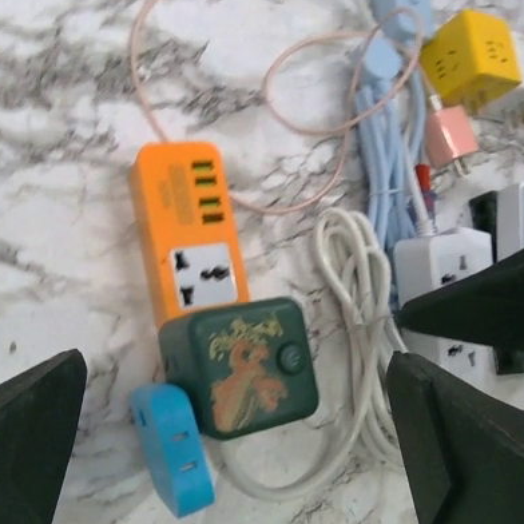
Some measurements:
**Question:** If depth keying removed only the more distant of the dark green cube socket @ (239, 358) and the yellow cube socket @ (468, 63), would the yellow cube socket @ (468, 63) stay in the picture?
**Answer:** no

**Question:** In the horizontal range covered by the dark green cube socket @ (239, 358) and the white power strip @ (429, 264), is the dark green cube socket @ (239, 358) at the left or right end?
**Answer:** left

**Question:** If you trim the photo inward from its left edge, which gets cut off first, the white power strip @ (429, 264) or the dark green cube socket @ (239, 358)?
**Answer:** the dark green cube socket

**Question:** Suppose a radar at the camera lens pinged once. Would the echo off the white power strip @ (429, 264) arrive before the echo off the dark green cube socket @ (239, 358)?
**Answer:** no

